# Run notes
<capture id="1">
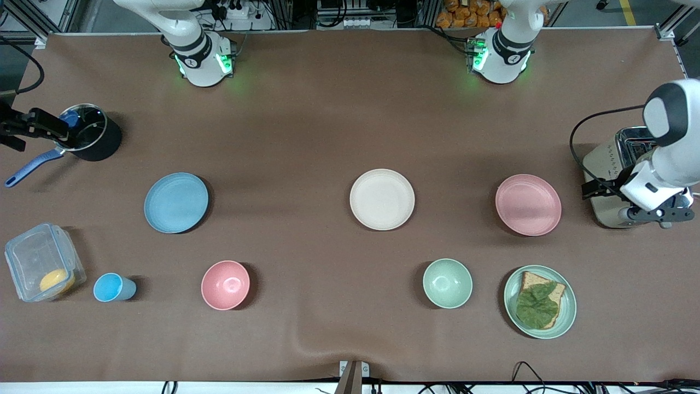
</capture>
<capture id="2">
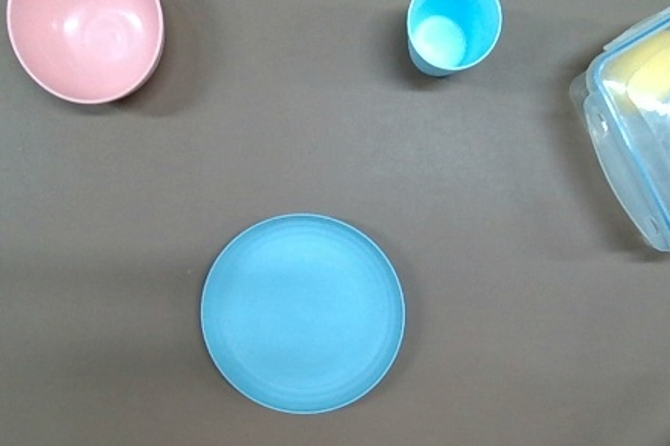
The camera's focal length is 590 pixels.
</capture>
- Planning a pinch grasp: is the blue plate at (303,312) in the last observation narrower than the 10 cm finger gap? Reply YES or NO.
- NO
